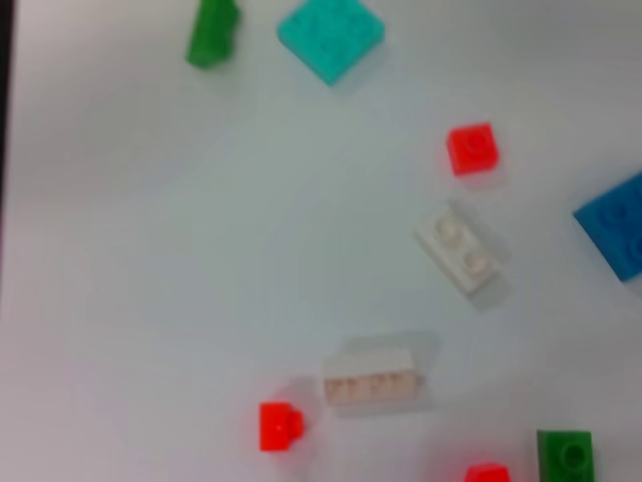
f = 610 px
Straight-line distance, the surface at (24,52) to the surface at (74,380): 14 centimeters.
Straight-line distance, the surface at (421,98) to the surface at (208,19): 9 centimeters.
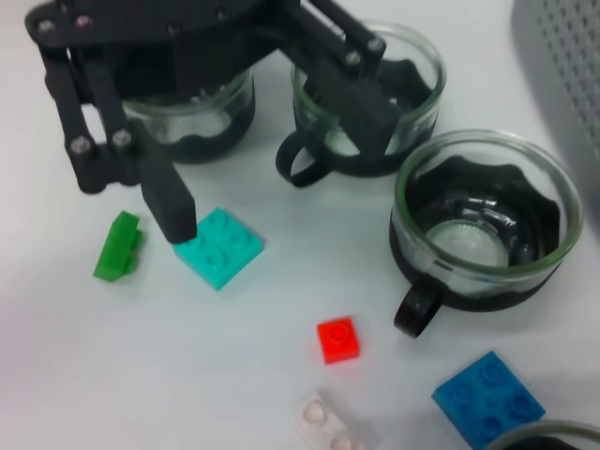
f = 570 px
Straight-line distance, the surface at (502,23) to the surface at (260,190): 19 centimeters.
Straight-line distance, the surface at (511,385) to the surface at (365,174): 12 centimeters.
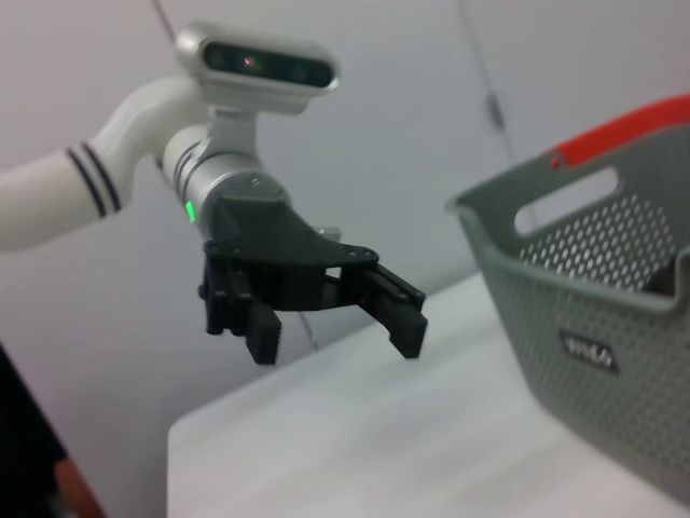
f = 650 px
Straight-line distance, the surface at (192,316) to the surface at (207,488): 30 centimeters.
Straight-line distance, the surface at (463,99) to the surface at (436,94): 4 centimeters.
